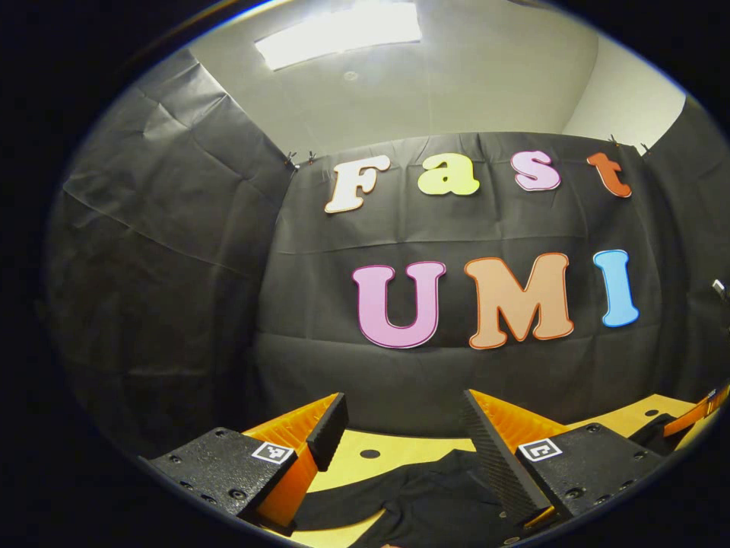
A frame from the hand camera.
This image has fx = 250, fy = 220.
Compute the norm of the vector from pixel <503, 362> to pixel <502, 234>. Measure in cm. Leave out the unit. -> 44.4
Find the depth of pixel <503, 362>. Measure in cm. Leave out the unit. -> 54.7
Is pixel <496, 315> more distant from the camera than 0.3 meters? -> Yes
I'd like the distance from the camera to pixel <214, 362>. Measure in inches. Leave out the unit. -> 25.8
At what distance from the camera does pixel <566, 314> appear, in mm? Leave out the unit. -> 498
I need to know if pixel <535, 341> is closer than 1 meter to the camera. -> Yes
